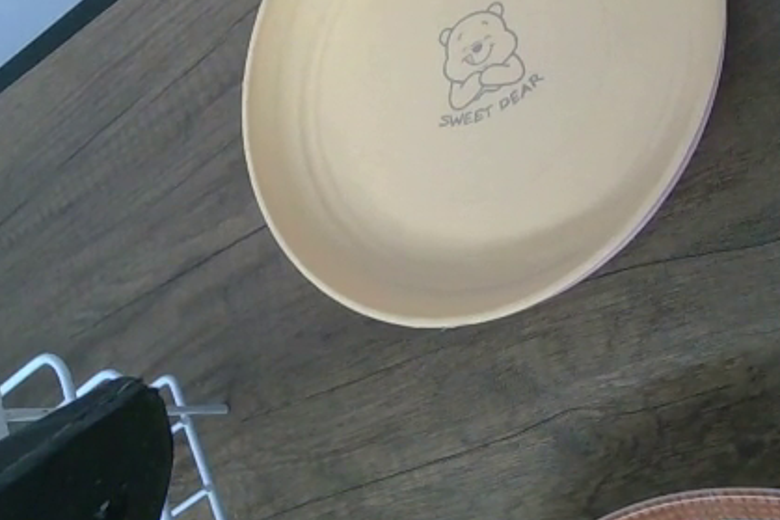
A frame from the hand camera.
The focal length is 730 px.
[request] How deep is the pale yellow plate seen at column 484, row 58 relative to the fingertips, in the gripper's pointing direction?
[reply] 19.7 cm.
